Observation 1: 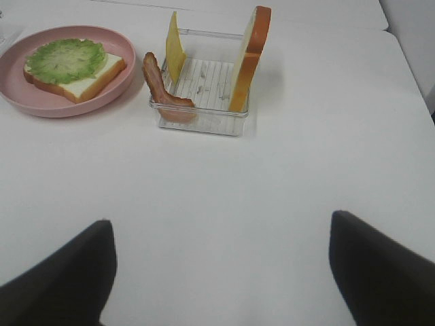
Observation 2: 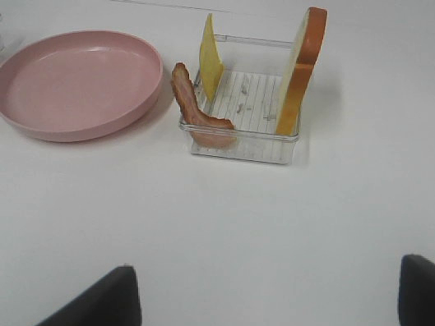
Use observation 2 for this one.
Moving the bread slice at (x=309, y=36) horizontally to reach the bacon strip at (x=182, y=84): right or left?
Left.
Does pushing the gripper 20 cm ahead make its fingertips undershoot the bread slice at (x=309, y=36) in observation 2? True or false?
True.
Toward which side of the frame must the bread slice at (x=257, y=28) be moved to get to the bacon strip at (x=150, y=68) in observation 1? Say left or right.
Left.
